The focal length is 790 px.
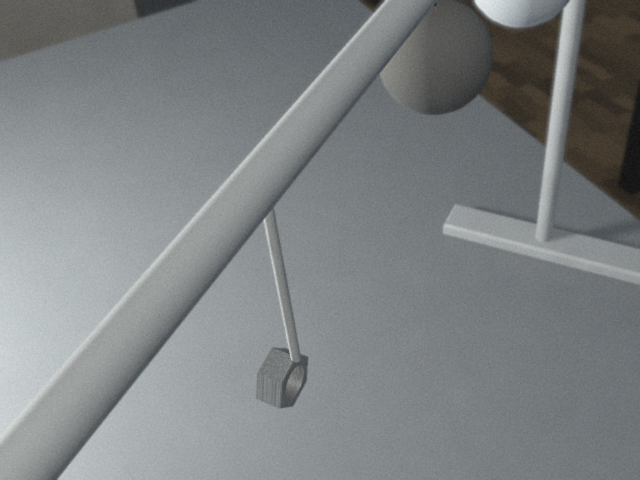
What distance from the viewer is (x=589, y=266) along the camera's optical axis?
61.2 centimetres

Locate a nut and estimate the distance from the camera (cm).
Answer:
(278, 378), 22.8 cm

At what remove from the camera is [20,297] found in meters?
0.658

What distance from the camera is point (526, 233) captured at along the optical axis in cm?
63.8

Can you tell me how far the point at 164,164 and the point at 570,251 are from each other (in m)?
0.393

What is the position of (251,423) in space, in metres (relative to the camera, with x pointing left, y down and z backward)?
(0.048, 0.127, -0.546)

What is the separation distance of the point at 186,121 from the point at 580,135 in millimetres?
1549

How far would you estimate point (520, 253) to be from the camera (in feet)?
2.087

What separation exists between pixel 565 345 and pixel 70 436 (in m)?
0.487

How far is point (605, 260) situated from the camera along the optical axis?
608mm

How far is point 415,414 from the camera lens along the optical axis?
53.8 centimetres

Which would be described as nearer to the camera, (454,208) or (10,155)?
(454,208)

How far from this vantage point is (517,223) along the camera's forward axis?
648mm

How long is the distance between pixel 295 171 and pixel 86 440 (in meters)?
0.079

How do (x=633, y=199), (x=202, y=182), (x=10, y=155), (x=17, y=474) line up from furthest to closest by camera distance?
(x=633, y=199)
(x=10, y=155)
(x=202, y=182)
(x=17, y=474)

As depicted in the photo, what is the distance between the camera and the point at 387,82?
0.270 meters

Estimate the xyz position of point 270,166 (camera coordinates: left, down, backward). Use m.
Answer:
(0.011, -0.017, -0.181)

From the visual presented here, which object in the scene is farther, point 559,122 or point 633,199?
point 633,199
